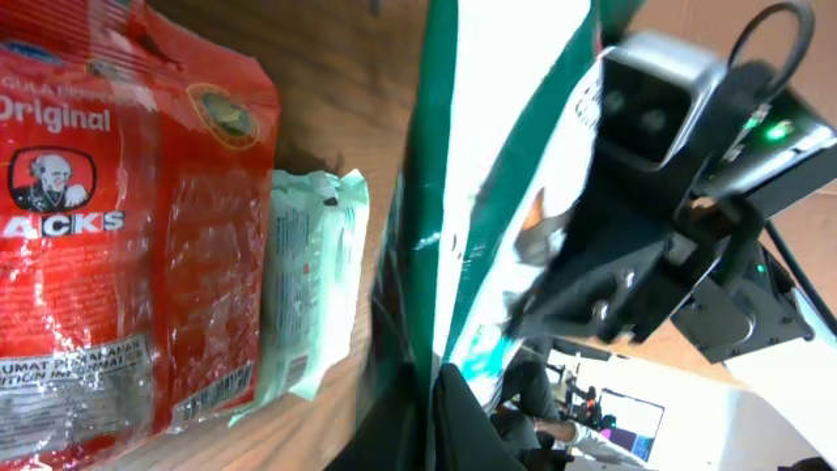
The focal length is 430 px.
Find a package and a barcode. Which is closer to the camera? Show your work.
Package: pixel (318, 200), depth ≈ 21.5 cm
Barcode: pixel (233, 383), depth ≈ 18.0 cm
Depths: 18.0 < 21.5
Closer to the camera: barcode
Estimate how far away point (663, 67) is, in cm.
15.5
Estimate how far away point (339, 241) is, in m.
0.229
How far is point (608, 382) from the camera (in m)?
2.627
